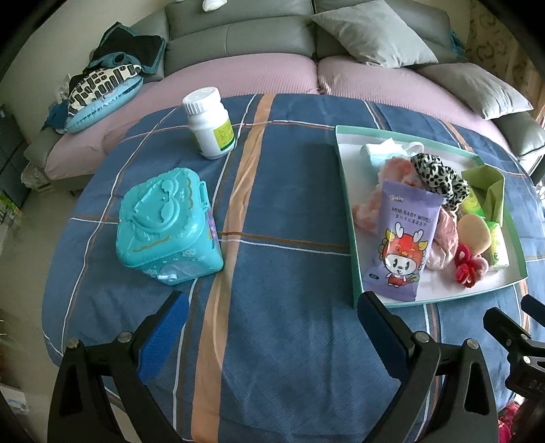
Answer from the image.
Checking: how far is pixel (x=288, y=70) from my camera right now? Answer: It's about 0.495 meters away.
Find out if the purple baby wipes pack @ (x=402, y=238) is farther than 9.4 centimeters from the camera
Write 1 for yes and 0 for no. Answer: 1
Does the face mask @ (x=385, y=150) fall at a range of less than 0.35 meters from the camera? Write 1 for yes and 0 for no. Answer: 1
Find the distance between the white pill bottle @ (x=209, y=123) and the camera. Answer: Its depth is about 0.236 meters.
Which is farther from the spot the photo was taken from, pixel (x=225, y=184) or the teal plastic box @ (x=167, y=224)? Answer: That's pixel (x=225, y=184).
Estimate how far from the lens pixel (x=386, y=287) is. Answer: It's about 0.159 meters away.
